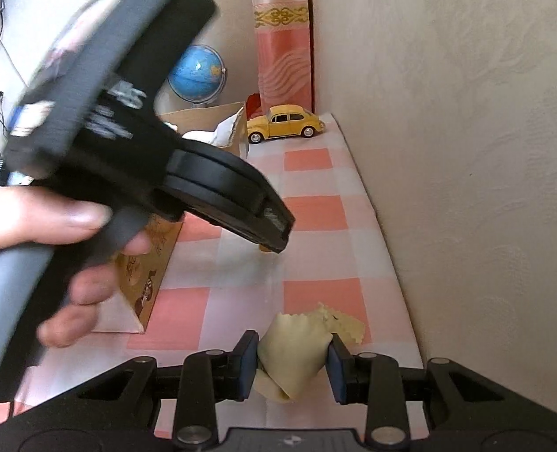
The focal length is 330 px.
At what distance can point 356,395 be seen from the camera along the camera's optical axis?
0.298 feet

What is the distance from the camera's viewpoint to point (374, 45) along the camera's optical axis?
0.871ft

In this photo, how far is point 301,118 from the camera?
44.8cm

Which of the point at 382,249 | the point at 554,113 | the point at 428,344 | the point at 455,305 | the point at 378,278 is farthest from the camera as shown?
the point at 382,249

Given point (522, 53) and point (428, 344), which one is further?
point (428, 344)

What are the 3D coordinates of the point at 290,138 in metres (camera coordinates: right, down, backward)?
(0.017, -0.125, -0.459)

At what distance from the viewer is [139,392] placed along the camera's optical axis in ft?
0.221

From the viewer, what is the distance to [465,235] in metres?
0.138

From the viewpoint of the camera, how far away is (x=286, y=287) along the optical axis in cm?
23.1

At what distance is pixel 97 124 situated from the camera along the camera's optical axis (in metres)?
0.083

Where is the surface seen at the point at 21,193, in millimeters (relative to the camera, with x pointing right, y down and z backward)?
(-83, -13, -83)

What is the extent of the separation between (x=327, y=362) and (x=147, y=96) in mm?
121

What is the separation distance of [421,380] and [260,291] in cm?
15.8

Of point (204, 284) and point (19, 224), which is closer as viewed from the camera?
point (19, 224)

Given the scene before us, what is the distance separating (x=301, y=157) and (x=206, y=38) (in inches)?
39.87

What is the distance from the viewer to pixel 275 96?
33.66 inches

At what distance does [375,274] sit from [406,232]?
39 mm

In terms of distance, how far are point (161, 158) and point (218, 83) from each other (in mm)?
1100

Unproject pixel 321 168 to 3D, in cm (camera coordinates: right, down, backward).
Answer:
(4.8, -6.5, -36.9)

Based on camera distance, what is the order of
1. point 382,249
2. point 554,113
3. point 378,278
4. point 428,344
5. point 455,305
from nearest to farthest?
point 554,113 → point 455,305 → point 428,344 → point 378,278 → point 382,249

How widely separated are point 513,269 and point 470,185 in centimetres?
4.8

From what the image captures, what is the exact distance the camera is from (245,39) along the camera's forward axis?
3.672ft
